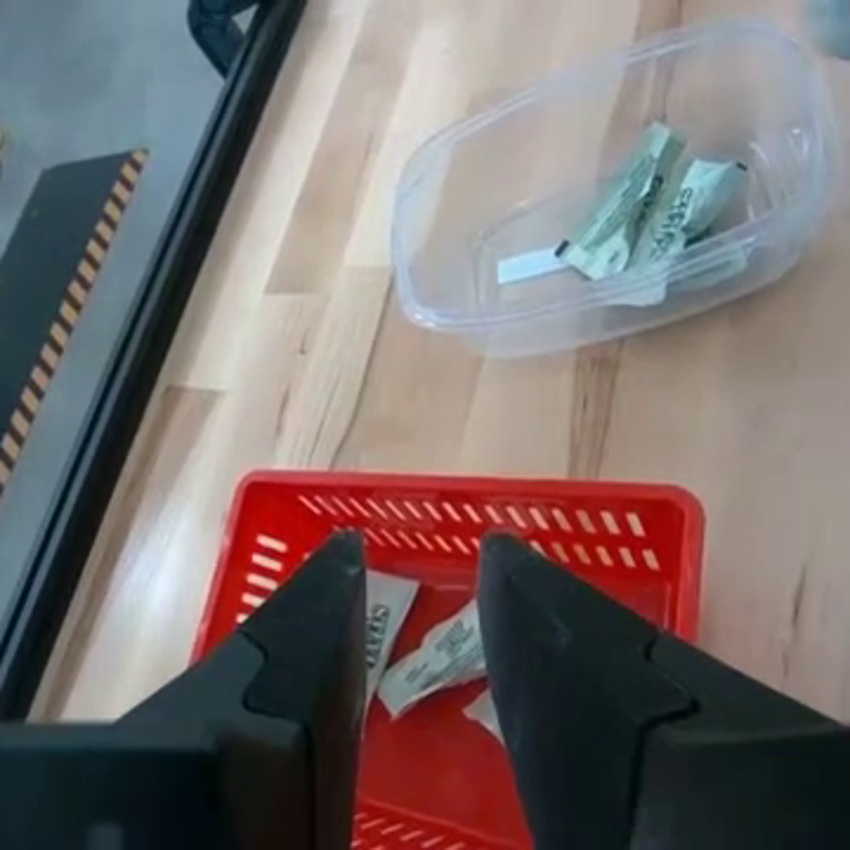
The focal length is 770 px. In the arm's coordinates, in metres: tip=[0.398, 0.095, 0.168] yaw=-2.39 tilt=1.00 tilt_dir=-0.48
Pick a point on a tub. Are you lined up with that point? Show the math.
Tub: pixel (556, 208)
Going straight down, the gripper lands at: (637, 748)
Offset right in the picture ≈ 0.011 m, ignoring height (the point only appears left of the landing spot because of the viewpoint)
Offset up in the picture ≈ 0.206 m
Picture right, in the arm's axes = (cos(yaw), sin(yaw)) = (cos(-2.39), sin(-2.39)) = (-0.731, -0.683)
Picture up, in the arm's axes = (-sin(yaw), cos(yaw)) = (0.683, -0.731)
Move = offset right * picture right + offset up * picture up = 0.011 * (-0.731, -0.683) + 0.206 * (0.683, -0.731) = (0.133, -0.158) m
Target = tip + move = (0.398, 0.095) + (0.133, -0.158) = (0.531, -0.063) m
Distance to move = sqrt(0.133^2 + (-0.158)^2) = 0.207 m
Lined up (within 0.02 m)? 0.207 >= 0.02, so no
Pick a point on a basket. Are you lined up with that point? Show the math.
Basket: pixel (629, 525)
Going straight down, the gripper lands at: (637, 748)
Offset right in the picture ≈ 0.016 m
Offset up in the picture ≈ 0.049 m
Picture right, in the arm's axes = (cos(yaw), sin(yaw)) = (cos(-2.39), sin(-2.39)) = (-0.731, -0.683)
Picture up, in the arm's axes = (-sin(yaw), cos(yaw)) = (0.683, -0.731)
Move = offset right * picture right + offset up * picture up = 0.016 * (-0.731, -0.683) + 0.049 * (0.683, -0.731) = (0.022, -0.047) m
Target = tip + move = (0.398, 0.095) + (0.022, -0.047) = (0.420, 0.048) m
Distance to move = sqrt(0.022^2 + (-0.047)^2) = 0.052 m
Lined up (within 0.02 m)? 0.052 >= 0.02, so no
